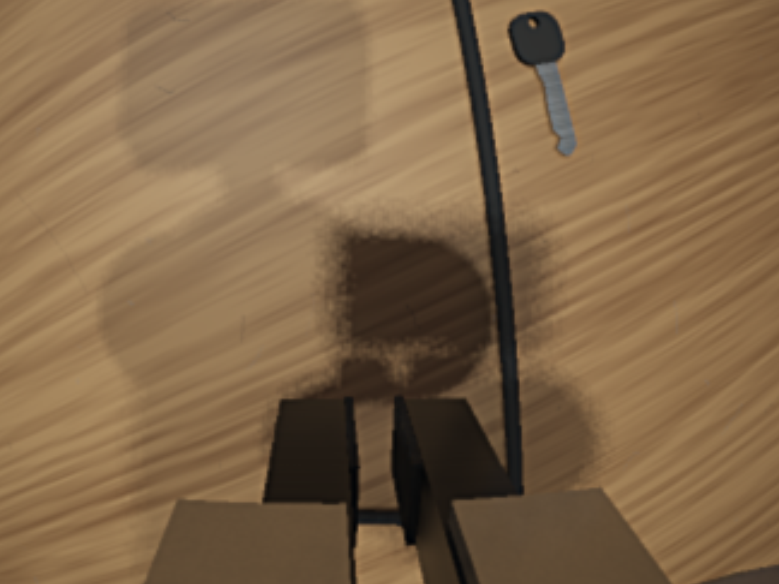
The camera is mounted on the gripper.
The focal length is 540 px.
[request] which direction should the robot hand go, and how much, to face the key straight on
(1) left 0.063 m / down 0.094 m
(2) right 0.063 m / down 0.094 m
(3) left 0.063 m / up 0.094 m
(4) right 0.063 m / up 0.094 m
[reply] (4)
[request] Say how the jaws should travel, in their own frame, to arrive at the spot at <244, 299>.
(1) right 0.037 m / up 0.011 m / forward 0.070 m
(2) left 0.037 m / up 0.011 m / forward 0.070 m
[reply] (2)
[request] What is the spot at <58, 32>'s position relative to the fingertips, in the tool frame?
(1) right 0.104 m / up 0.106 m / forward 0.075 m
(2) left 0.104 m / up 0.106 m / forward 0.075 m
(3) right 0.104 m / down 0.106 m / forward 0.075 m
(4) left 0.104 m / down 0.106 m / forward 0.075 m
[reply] (2)
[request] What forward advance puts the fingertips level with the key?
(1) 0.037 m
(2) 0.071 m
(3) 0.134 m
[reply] (2)
